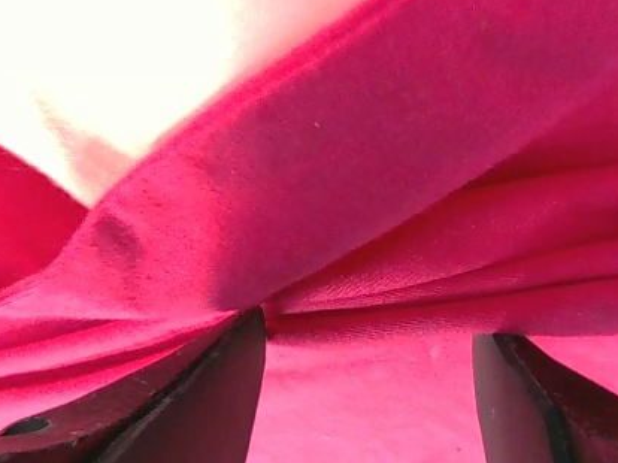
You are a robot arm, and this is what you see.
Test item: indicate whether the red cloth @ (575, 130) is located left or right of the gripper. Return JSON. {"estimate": "right"}
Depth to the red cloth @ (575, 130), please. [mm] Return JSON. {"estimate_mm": 110}
